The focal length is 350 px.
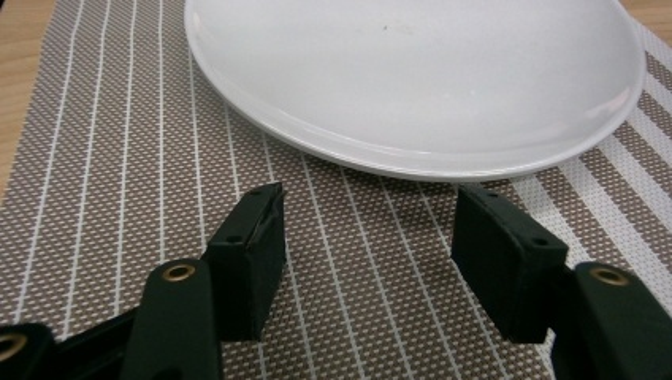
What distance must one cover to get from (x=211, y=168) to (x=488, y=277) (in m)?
0.10

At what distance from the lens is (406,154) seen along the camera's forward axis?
4.39 inches

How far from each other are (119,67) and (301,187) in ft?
0.34

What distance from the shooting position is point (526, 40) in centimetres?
16.8

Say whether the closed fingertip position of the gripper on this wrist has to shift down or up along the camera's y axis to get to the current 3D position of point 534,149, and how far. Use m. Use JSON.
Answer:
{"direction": "up", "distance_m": 0.022}

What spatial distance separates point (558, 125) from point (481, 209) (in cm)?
7.5

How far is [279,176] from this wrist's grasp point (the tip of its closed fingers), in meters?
0.04

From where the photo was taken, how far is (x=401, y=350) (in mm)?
97

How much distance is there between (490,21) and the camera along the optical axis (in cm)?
17.5

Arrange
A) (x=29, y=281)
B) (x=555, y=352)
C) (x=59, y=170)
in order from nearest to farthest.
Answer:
(x=555, y=352)
(x=29, y=281)
(x=59, y=170)

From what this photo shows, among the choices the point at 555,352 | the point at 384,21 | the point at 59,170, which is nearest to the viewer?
the point at 555,352

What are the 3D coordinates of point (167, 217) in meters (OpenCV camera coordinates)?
(-0.057, 0.009, 0.115)

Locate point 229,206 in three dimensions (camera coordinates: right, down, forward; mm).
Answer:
(-37, 5, 119)

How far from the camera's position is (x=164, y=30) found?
0.17 metres

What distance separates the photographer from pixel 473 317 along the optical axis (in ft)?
0.34

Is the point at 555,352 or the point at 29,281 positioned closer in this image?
the point at 555,352

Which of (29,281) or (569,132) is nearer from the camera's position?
(29,281)

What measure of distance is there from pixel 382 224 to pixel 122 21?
16.3cm

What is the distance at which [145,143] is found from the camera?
131mm

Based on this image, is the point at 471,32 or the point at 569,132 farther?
the point at 471,32

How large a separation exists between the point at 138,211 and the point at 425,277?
9.8cm

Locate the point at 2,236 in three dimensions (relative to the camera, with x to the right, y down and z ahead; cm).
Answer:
(-10.7, 1.5, 10.9)

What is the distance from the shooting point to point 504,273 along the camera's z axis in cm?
7.3

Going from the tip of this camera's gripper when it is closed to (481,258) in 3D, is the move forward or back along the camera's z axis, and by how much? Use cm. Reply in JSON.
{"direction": "back", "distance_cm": 3.2}

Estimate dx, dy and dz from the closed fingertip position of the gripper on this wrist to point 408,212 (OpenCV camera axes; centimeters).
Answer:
(1.5, 0.0, 0.7)

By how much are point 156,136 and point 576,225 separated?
0.16 m

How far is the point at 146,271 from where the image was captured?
10.6 centimetres
